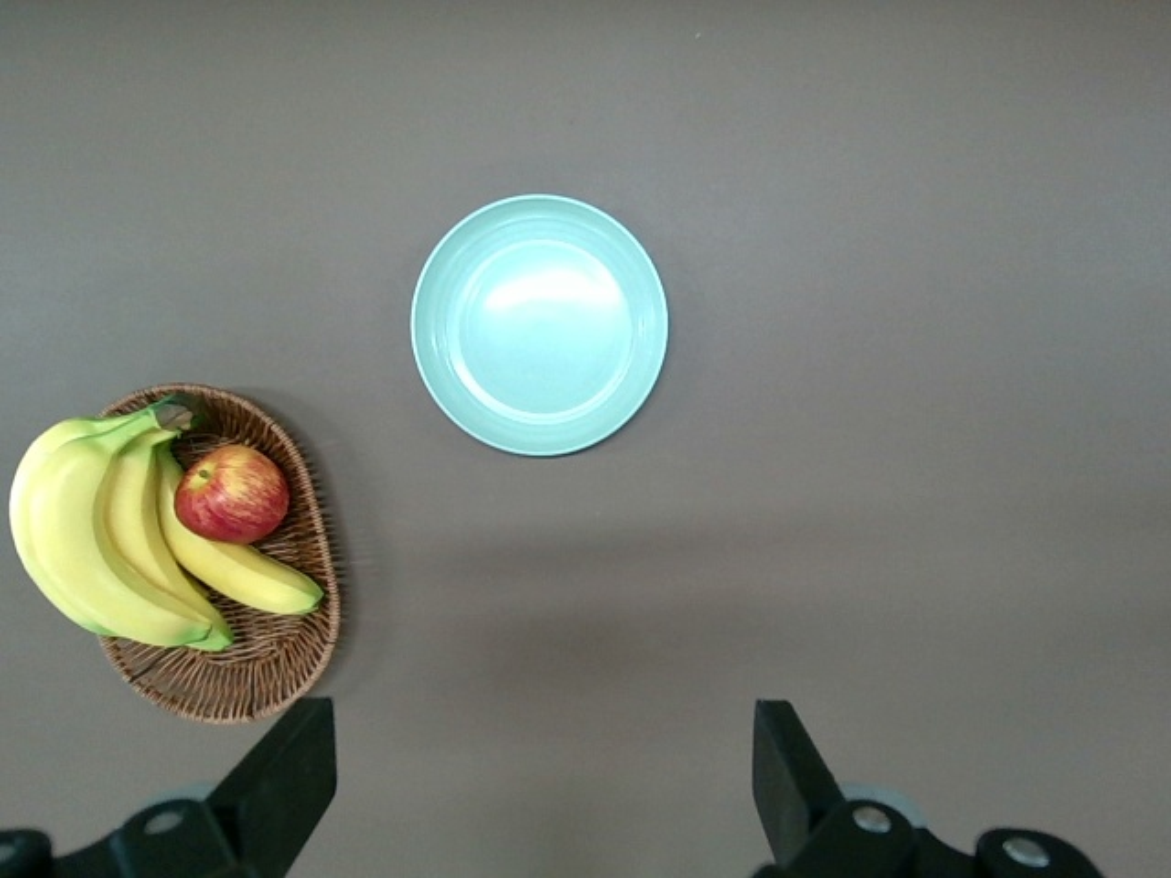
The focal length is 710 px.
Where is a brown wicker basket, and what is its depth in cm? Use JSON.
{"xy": [242, 685], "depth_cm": 58.7}
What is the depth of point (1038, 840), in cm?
9.5
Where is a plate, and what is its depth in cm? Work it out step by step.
Position in the image: (538, 311)
Opposite edges: (539, 194), (539, 454)
Size in the image = 454 - 194 = 260 px
Physical size: about 19.8 cm
Distance = focal length * physical size / size in the image = 710 * 19.8 / 260 = 54.1 cm
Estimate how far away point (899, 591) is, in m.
0.577
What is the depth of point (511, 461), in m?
0.577
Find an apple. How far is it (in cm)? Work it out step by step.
Position in the image: (233, 492)
Opposite edges: (187, 472), (281, 519)
Size in the image = sqrt((281 - 187)^2 + (519 - 472)^2) = 105 px
Physical size: about 7.4 cm
Distance = focal length * physical size / size in the image = 710 * 7.4 / 105 = 50.0 cm
